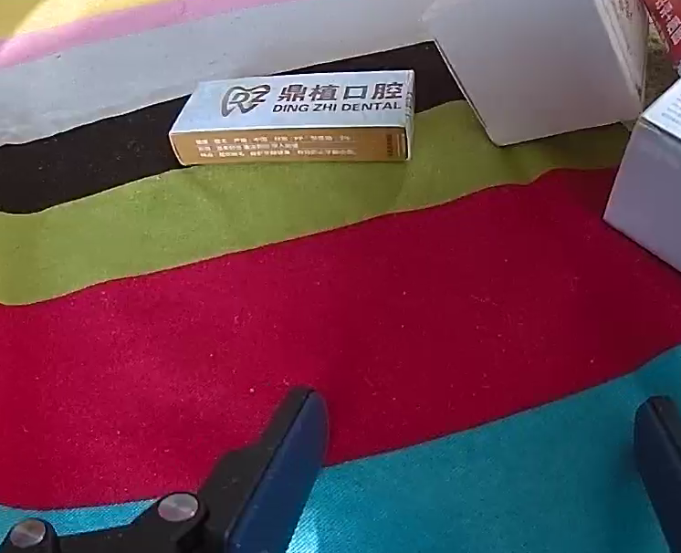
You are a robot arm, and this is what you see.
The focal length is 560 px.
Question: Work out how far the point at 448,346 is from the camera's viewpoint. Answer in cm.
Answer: 13.1

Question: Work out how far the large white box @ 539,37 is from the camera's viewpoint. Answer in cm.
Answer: 13.5

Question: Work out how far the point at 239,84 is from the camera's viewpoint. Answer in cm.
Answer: 17.6

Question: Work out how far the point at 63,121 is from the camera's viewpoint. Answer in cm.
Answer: 20.5

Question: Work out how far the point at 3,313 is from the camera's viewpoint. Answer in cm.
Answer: 15.6

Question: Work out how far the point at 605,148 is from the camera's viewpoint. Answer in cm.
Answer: 15.6

